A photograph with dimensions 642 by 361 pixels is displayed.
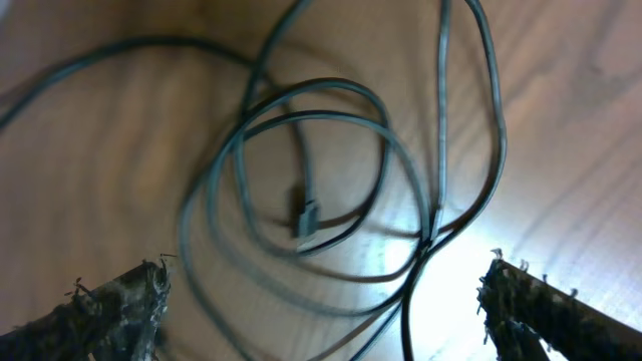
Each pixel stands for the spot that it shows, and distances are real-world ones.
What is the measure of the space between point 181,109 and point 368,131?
113mm

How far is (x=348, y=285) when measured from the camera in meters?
0.224

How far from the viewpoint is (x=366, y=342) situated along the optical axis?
0.234m

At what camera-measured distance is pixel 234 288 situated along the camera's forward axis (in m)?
0.220

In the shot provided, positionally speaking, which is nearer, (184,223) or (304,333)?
(184,223)

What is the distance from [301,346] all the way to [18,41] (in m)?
0.256

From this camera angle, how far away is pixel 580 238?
22.5cm

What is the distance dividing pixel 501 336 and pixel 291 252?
151 mm

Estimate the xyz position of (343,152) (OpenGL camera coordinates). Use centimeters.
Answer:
(1.6, 1.6, -20.3)

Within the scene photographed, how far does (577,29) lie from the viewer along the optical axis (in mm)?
194

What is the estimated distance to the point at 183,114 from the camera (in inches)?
7.59

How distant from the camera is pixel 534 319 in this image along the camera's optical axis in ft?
0.213

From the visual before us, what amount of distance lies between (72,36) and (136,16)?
0.125 ft

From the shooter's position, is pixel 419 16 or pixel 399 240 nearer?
pixel 419 16

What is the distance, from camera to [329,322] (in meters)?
0.229

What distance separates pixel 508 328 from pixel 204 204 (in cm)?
17.6

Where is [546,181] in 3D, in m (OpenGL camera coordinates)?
(0.152, -0.001, -0.214)

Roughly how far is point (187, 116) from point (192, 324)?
0.464 ft

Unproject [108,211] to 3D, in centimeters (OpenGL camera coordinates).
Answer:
(-13.2, -2.0, -20.3)

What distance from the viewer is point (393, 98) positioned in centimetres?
19.8

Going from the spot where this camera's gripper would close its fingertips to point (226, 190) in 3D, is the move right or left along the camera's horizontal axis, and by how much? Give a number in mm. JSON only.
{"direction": "left", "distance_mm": 57}

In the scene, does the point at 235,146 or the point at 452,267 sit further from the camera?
the point at 452,267

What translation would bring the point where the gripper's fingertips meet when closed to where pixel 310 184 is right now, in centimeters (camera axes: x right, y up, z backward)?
(-0.4, 3.2, -11.2)

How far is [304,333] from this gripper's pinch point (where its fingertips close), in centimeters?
15.5

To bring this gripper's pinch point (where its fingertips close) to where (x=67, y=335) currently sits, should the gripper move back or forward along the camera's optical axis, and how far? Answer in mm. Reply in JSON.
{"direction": "back", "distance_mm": 29}
